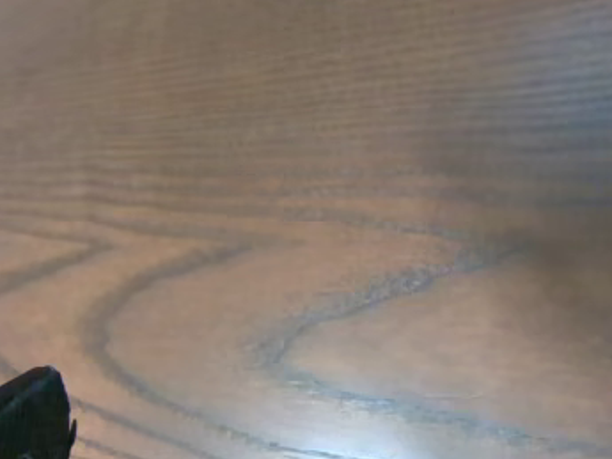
(1) Estimate the distance from the camera to the surface at (293, 174).
a: 0.51 metres
b: 0.25 metres
Solution: b
(2) Let me know whether the surface at (45, 312) is farther from the camera than 0.6 metres.
a: No
b: Yes
Solution: a
(3) Can you tell how far the surface at (185, 181) is from the camera?
a: 0.28 metres
b: 0.15 metres
c: 0.08 metres
d: 0.04 metres
Solution: a
(4) Guess how far the surface at (572, 443) is from the lens.
a: 0.06 metres
b: 0.04 metres
c: 0.18 metres
d: 0.11 metres
Solution: c
